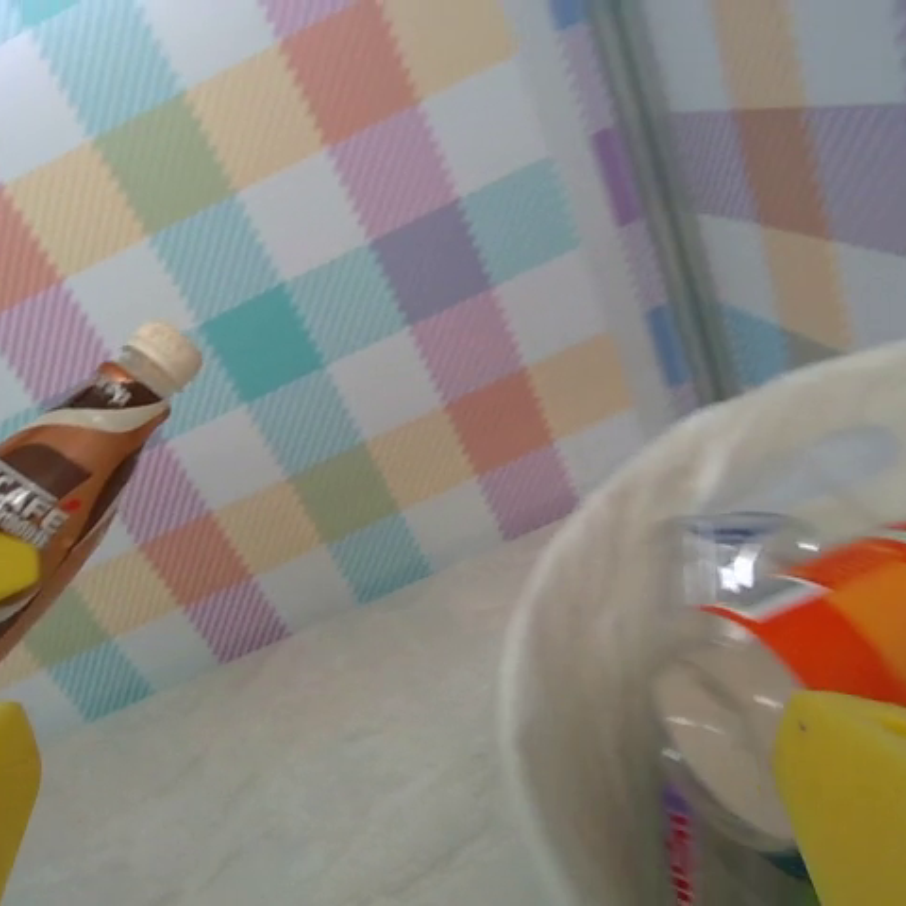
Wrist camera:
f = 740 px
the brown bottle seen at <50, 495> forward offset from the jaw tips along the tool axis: 19.6 centimetres
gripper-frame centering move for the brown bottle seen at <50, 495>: left 14.1 centimetres; down 7.6 centimetres
